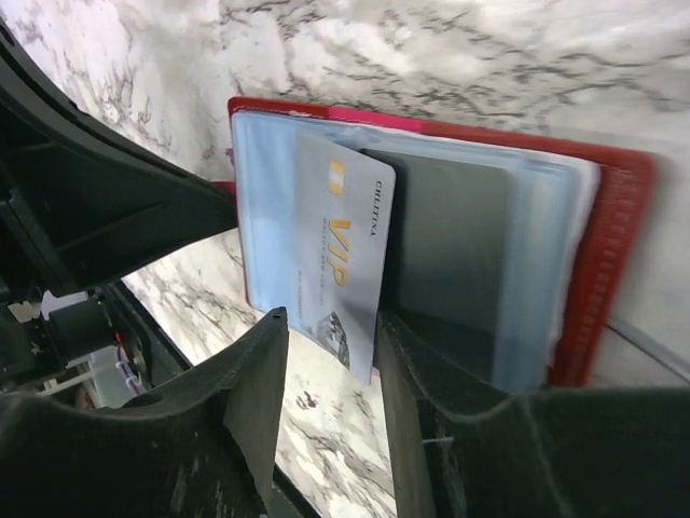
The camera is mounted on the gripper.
(1) If you edit the photo so the dark card at <453, 248> and the silver VIP credit card at <340, 254> trade places, would the dark card at <453, 248> then be on the right or left of the silver VIP credit card at <340, 254>?
[A] right [B] left
Solution: B
(2) If this image were shown on a transparent display and viewed from its front, is the dark card at <453, 248> to the left or right of the silver VIP credit card at <340, 254>?
[A] left [B] right
Solution: B
